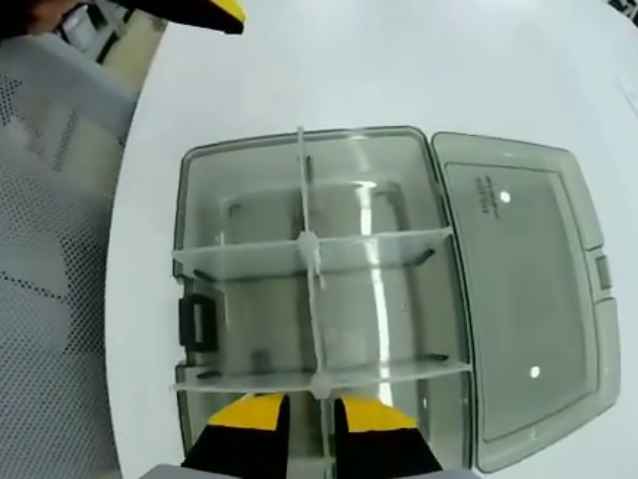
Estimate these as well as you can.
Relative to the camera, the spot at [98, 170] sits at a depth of 0.202 m.
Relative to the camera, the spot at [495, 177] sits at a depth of 0.148 m.
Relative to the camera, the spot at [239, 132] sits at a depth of 0.196 m.
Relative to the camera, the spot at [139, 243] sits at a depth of 0.174 m.
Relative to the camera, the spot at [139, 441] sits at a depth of 0.134 m.
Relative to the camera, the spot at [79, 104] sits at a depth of 0.176 m.
